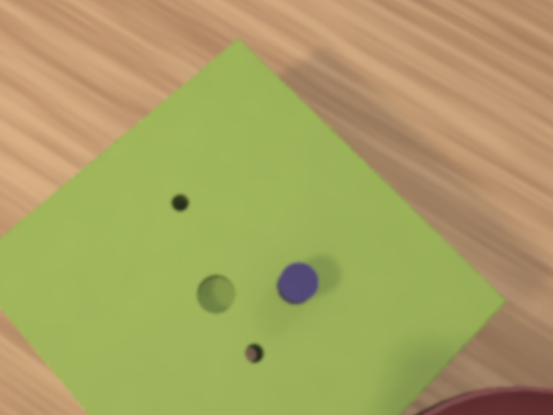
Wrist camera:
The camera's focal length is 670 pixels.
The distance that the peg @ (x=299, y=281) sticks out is 0.009 m.
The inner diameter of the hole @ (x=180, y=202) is 0.004 m.
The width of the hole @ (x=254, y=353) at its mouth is 0.004 m.
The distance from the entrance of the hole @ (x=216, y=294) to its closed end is 0.005 m.
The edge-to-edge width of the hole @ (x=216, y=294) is 0.008 m.
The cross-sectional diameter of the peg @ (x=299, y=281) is 0.008 m.
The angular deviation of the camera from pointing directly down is 13°.
